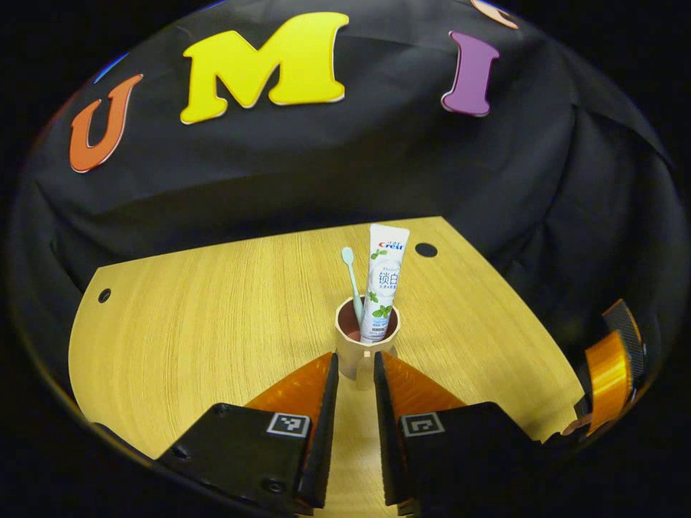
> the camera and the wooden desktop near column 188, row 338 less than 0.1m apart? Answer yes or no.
No.
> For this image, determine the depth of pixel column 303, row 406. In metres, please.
Around 0.076m.
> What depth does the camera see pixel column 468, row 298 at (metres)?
Around 0.330m.
